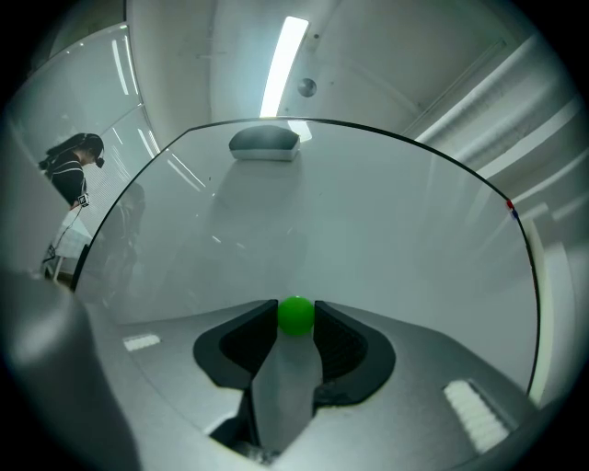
Q1. depth check: the magnet located at (295, 314) beyond the spot at pixel (284, 106)? Yes or no?
A1. no

Q2. What distance is the spot at pixel (362, 295) from the camera at? In centimeters, please.
A2. 10.6

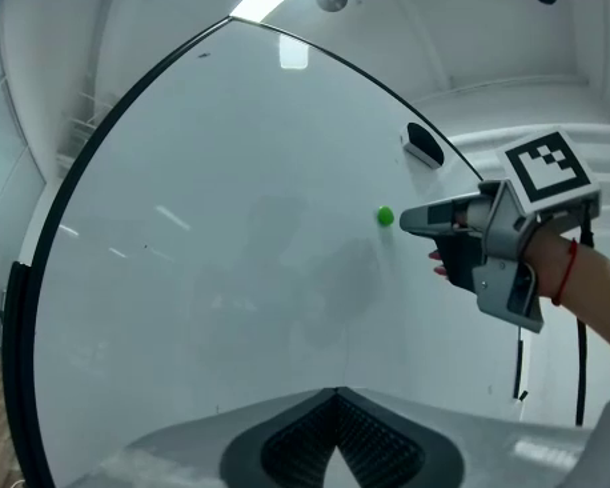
Q3. depth check: the spot at pixel (271, 378) beyond the magnet located at (384, 216)? Yes or no?
A3. no

Q4. What distance is the spot at pixel (436, 300) from the camera at? In centimeters, please.
A4. 29.0

